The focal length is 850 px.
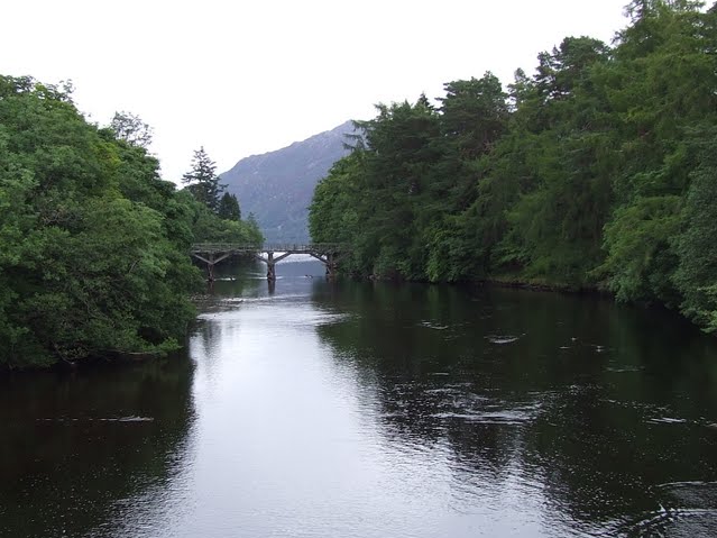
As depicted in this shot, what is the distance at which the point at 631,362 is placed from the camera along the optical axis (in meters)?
37.9

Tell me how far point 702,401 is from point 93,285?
25.2 metres

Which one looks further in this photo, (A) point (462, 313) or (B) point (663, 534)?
(A) point (462, 313)

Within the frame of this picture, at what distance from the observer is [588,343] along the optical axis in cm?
4358

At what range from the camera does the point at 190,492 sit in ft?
68.8

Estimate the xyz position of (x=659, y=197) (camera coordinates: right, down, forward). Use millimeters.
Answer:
(17309, -4098, 50934)

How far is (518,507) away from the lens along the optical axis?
20.2 meters

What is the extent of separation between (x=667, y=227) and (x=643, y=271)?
5771 mm

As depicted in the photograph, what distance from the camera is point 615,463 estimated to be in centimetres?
2320

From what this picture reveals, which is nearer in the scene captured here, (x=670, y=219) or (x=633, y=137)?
(x=670, y=219)

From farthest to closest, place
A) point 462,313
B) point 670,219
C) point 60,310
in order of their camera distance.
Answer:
1. point 462,313
2. point 670,219
3. point 60,310

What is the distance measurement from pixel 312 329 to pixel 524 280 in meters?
33.1

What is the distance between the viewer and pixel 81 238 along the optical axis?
122ft

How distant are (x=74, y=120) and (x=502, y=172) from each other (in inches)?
1806

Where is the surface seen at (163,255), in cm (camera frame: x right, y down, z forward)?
(-1045, -72, 4464)

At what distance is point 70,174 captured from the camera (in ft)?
131

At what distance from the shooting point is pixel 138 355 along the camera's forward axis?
41423mm

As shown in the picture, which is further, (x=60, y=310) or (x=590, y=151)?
(x=590, y=151)

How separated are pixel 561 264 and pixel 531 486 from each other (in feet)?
168

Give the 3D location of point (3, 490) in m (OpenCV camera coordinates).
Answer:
(-9.13, 5.69, 20.89)

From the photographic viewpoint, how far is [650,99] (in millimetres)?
54884

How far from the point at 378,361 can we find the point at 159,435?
15.2 m

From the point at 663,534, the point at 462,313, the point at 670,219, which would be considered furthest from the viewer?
the point at 462,313
